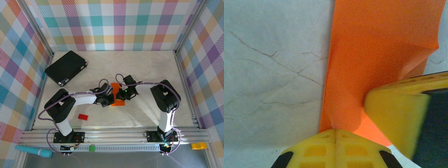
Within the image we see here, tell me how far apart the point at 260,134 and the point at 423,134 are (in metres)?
0.08

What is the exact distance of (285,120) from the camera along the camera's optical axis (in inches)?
2.91

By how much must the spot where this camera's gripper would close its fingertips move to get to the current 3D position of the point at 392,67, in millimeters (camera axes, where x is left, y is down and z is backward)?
(-43, -48, -9)

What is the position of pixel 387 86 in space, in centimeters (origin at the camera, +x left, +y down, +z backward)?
(-3.5, 0.2, -9.1)

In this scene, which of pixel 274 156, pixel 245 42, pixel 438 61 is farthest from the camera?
pixel 438 61

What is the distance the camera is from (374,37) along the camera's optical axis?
85 millimetres

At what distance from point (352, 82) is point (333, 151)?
0.04 m

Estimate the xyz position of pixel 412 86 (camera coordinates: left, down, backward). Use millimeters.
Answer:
(-44, 1, -77)

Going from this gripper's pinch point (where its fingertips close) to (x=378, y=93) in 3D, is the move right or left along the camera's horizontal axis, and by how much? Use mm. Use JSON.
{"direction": "right", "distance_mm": 27}

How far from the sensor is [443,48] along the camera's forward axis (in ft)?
0.42

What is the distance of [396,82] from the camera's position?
0.10m

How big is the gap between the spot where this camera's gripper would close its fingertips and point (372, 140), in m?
0.04

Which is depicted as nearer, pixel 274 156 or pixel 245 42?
pixel 245 42

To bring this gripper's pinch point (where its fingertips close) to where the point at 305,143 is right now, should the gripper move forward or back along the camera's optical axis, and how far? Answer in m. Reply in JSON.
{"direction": "back", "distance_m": 0.022}

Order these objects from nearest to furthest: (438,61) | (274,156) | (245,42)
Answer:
1. (245,42)
2. (274,156)
3. (438,61)

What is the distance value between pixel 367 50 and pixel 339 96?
0.03 metres

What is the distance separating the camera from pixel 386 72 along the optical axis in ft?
0.33

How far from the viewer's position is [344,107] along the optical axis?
90mm

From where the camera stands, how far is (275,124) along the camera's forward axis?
0.07 m

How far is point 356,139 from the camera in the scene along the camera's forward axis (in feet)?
0.24

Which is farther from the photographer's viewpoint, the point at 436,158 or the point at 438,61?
the point at 438,61

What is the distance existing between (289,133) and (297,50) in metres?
0.05

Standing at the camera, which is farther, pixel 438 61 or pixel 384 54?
pixel 438 61

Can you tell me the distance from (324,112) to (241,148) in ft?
0.15

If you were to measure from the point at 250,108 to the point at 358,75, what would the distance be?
62 millimetres

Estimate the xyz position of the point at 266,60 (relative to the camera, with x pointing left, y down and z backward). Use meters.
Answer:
(0.030, -0.011, -0.061)

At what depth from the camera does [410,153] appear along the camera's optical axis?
0.07m
